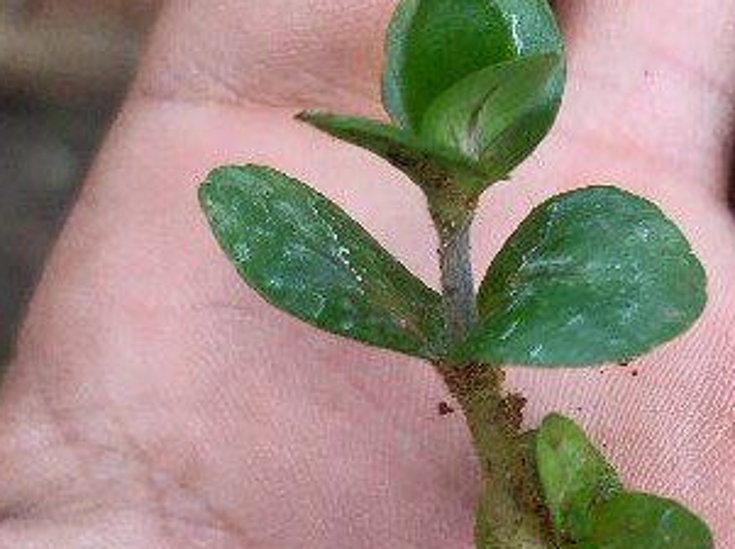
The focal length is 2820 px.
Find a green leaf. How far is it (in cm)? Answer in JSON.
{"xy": [587, 284], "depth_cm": 17.7}
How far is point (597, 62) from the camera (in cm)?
21.8
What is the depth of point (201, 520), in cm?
20.4
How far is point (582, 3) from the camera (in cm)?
22.0
